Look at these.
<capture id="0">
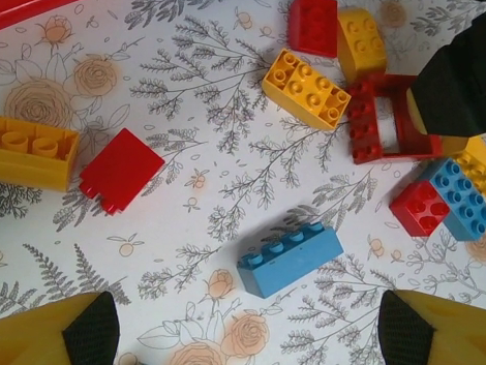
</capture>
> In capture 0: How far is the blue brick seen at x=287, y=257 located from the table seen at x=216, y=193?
6.5 centimeters
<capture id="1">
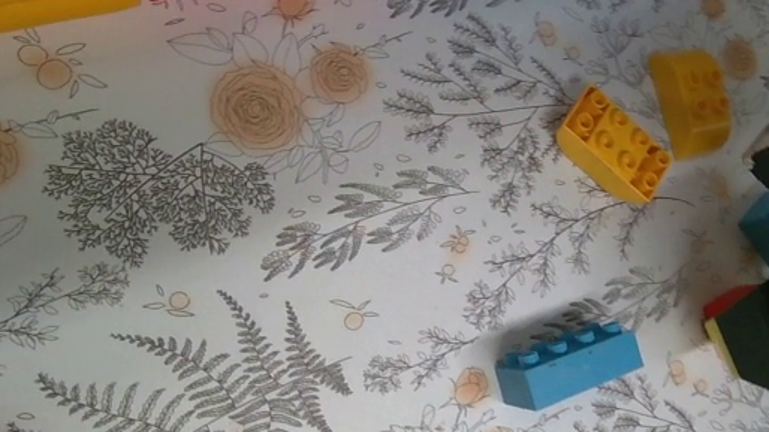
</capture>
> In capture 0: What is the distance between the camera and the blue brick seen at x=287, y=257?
25.3 centimeters
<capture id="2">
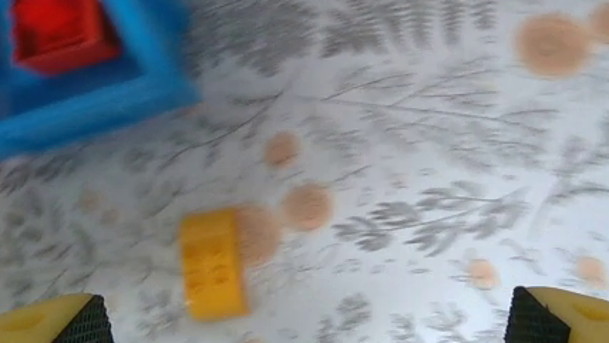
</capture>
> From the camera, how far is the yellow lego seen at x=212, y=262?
31.6 centimeters
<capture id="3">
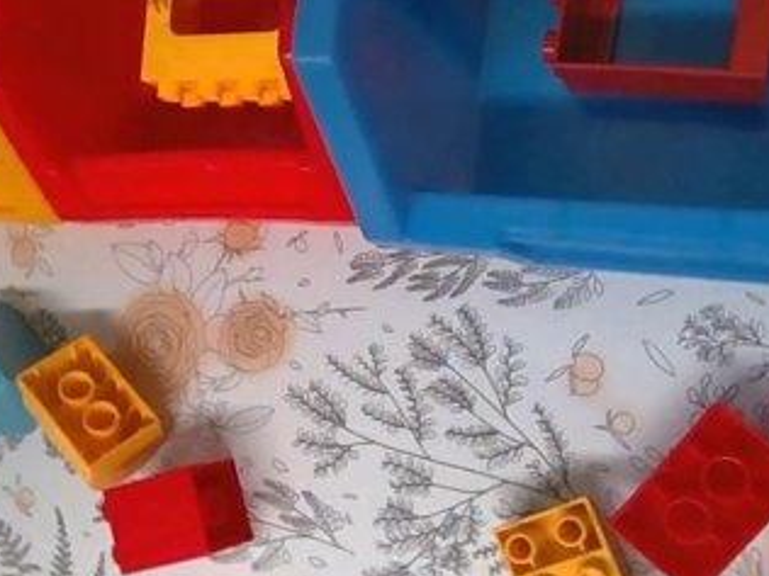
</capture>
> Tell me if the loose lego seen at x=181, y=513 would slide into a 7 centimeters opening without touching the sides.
yes
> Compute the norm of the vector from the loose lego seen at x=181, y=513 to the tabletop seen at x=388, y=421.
7.8 centimeters
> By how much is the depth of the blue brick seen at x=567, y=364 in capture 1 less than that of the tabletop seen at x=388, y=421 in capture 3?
6.1 centimeters
